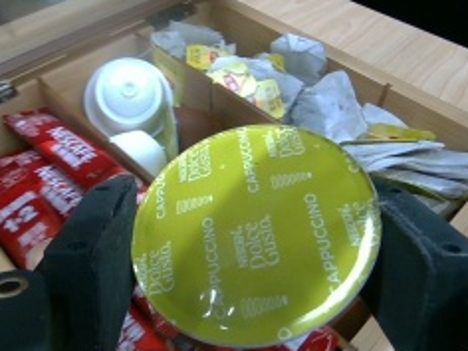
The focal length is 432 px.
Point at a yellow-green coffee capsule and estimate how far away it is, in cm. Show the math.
Location: (256, 221)
Endpoints: (131, 236), (381, 236)
Apparent size = 381 - 131 = 250 px
Physical size ≈ 4.5 cm
Depth = focal length × physical size / apparent size = 432 × 4.5 / 250 = 7.8 cm
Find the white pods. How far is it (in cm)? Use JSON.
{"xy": [127, 95], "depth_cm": 23.5}
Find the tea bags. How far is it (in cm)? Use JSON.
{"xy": [334, 111], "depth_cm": 23.7}
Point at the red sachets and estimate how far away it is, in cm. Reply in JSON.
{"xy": [26, 201], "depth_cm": 18.0}
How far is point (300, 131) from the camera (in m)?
0.09
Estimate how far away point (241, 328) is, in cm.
6.8
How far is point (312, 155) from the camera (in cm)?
8.4
